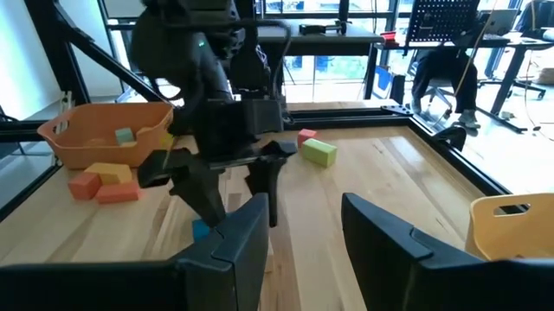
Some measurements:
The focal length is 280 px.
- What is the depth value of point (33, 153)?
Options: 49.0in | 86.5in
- 86.5in
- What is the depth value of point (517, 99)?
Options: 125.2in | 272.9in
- 125.2in
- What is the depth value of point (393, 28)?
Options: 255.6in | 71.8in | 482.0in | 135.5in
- 135.5in
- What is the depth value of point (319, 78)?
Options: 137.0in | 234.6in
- 137.0in
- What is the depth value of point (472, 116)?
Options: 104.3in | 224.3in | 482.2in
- 104.3in
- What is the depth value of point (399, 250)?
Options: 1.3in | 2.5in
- 2.5in
